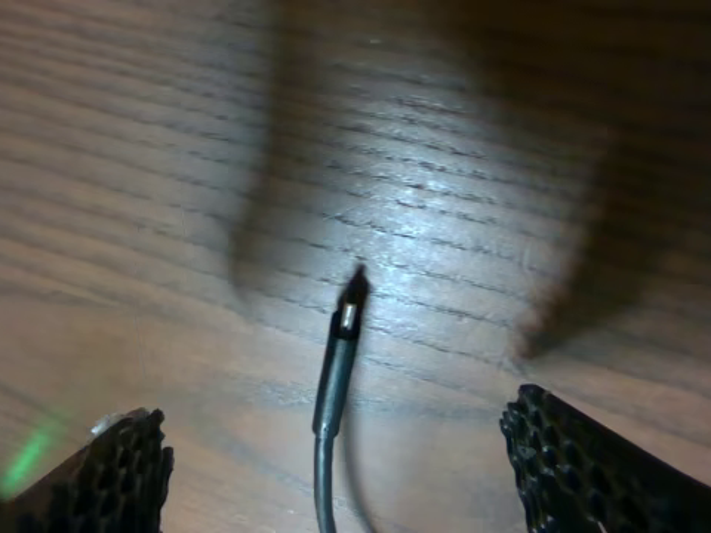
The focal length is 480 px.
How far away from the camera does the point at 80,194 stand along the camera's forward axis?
10.4cm

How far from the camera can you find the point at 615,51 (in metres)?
0.069

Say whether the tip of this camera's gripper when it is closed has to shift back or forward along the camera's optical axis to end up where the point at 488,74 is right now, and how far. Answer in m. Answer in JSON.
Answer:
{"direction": "back", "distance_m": 0.021}

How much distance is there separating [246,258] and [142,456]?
0.045 m

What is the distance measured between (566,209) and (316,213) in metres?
0.045

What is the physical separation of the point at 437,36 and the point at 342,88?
1.6cm

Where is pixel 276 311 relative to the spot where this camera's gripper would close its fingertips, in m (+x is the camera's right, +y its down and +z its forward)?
(-0.011, -0.024, 0.018)

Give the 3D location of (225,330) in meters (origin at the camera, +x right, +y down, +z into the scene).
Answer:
(-0.033, 0.016, 0.120)

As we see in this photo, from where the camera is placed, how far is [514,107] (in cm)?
7.6

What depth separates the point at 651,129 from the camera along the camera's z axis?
0.243ft

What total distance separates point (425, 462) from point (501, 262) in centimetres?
7.0

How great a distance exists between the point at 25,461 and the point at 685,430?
0.240 meters

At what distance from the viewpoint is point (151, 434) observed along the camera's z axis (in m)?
0.093

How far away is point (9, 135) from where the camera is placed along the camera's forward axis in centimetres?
9.8

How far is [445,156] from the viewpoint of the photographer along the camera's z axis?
8.2 centimetres

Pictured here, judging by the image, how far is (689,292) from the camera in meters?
0.089

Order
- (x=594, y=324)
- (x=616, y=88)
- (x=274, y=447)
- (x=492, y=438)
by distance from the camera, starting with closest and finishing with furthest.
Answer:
(x=616, y=88)
(x=594, y=324)
(x=492, y=438)
(x=274, y=447)

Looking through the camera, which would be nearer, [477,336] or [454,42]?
[454,42]

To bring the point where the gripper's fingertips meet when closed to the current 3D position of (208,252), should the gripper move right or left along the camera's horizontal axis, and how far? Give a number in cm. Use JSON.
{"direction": "left", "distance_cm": 2.6}

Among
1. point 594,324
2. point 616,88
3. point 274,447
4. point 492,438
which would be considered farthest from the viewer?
point 274,447

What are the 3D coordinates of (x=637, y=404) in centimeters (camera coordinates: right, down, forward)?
(6.0, 2.9, 10.7)

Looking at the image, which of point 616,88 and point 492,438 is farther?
point 492,438

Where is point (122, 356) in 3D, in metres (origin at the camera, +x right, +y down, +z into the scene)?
(-0.069, 0.027, 0.137)

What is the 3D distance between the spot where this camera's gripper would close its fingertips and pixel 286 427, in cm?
4.8

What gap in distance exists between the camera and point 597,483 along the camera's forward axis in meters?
0.074

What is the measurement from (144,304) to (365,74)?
83 millimetres
